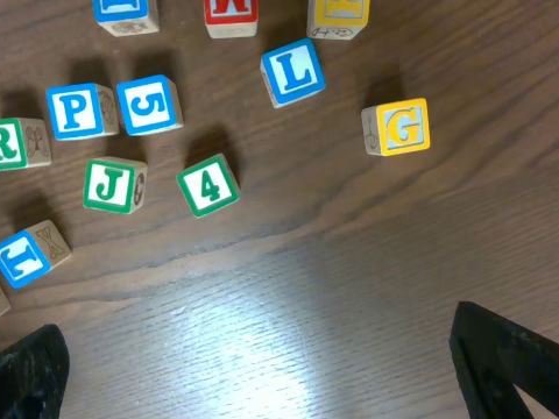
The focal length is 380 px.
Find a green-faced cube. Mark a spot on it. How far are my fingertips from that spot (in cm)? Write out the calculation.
Where the fingertips would meet: at (245, 346), depth: about 9.5 cm
Green-faced cube: at (11, 140), depth: about 22.4 cm
Forward = object depth - fingertip depth = 22.4 - 9.5 = 12.9 cm
Right of the fingertips: about -14.1 cm
Down from the fingertips: about -7.5 cm
Straight-line distance = sqrt(forward^2 + right^2 + down^2) = sqrt(12.9^2 + (-14.1)^2 + (-7.5)^2) = 20.5 cm
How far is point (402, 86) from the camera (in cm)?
24.8
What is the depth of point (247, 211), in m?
0.26
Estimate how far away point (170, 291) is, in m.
0.27
